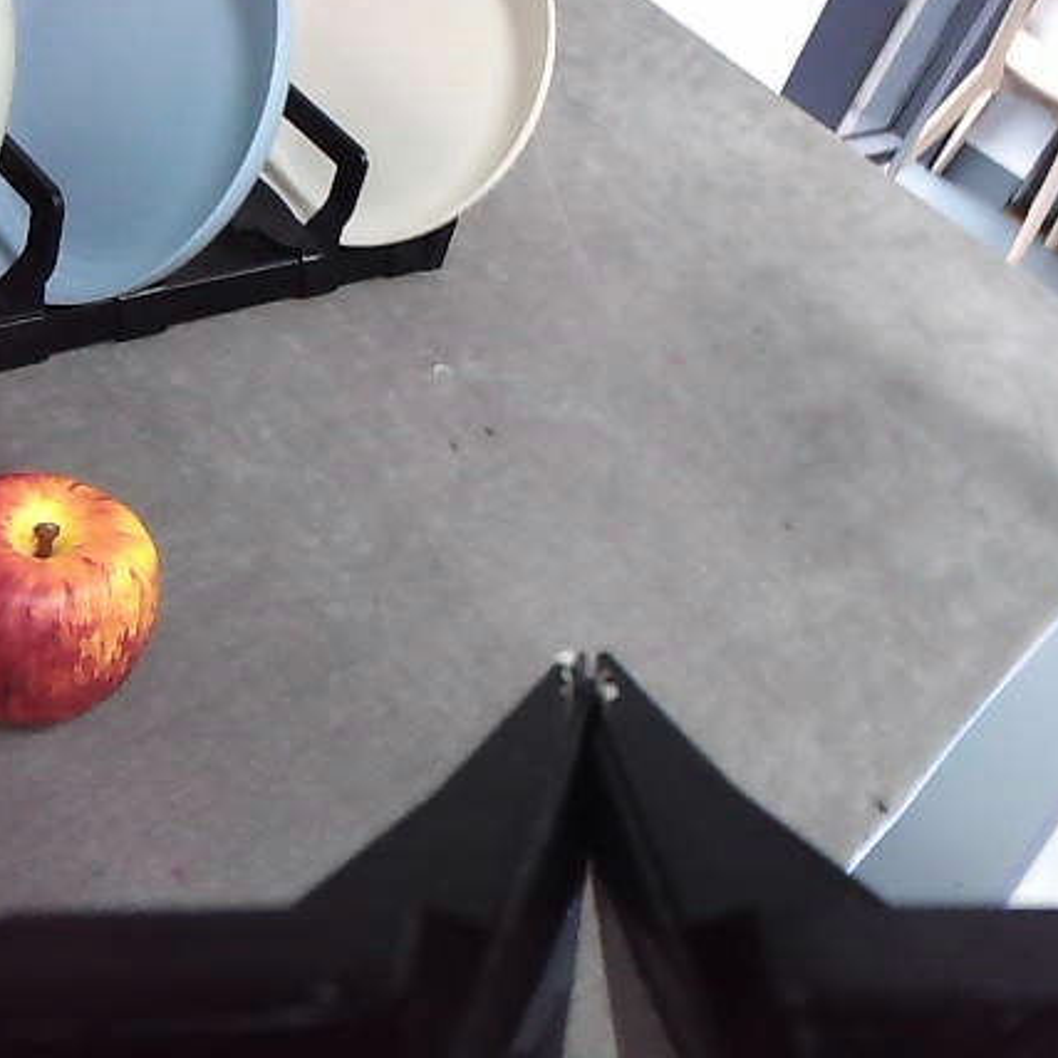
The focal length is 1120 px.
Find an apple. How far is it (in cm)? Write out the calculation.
Position in the image: (30, 595)
Edges: (21, 726), (40, 474)
Apparent span = sqrt((40 - 21)**2 + (726 - 474)**2) = 253 px
True span ~ 7.9 cm
Distance = focal length * true span / apparent span = 1120 * 7.9 / 253 = 35.0 cm
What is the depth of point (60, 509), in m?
0.36
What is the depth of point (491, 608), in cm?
47.6
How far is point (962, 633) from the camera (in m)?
0.59
